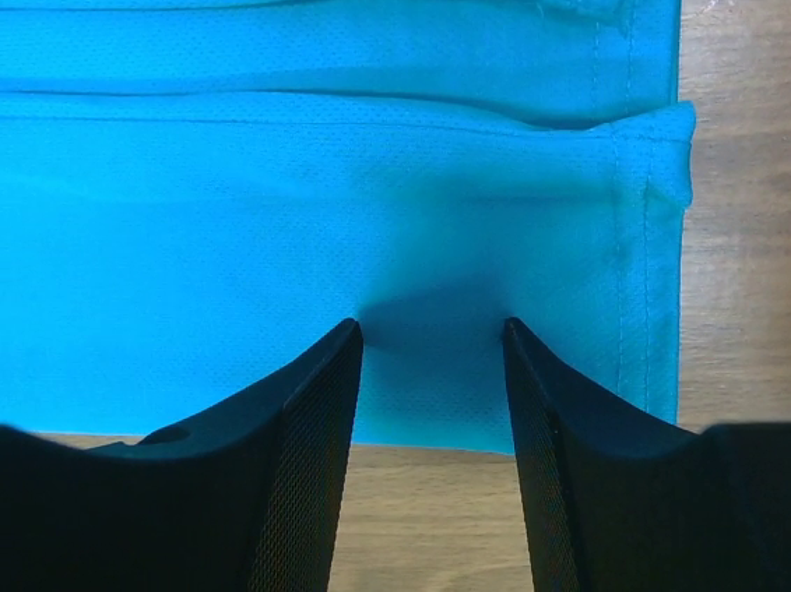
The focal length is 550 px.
Ignoring sideways offset, the teal cloth seen at (277, 130) is ahead of the fingertips along the gripper's pointing direction by 2.9 centimeters.
The side offset from the fingertips to the teal cloth seen at (277, 130) works out to 3.6 centimeters to the left.
